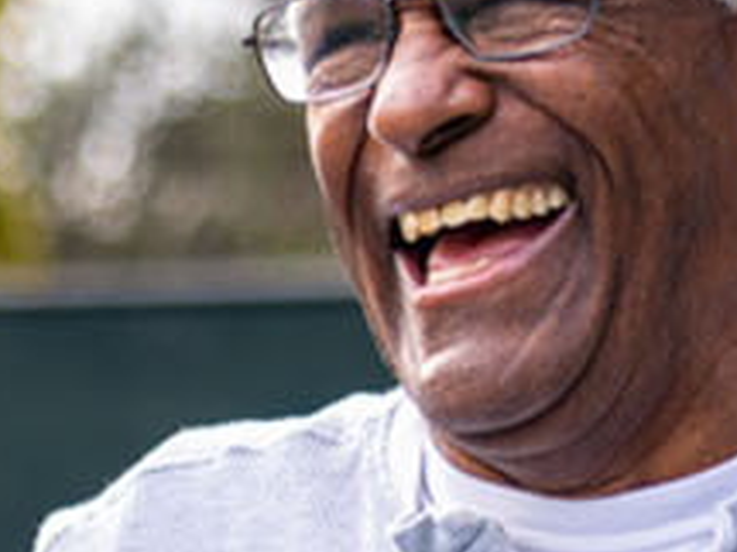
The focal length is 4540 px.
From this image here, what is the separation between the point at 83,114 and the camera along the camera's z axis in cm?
3053

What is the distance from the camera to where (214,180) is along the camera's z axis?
30481mm

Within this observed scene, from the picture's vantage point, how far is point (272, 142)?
2794 centimetres

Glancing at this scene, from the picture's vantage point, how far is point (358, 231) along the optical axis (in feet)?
8.95

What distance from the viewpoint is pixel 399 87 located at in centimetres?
265

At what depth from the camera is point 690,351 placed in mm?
2718

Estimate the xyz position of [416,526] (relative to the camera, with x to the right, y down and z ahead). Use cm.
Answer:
(3, 15, 272)

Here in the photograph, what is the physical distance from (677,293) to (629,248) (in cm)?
5

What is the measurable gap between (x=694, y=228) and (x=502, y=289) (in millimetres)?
128

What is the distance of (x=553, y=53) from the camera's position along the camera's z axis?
2.63 m

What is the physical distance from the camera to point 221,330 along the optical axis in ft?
28.4

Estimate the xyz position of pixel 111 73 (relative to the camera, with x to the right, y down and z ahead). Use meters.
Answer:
(-1.65, -1.30, 29.34)

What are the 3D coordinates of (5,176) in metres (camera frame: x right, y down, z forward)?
(-2.11, -0.58, 26.60)

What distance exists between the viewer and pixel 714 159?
8.86ft
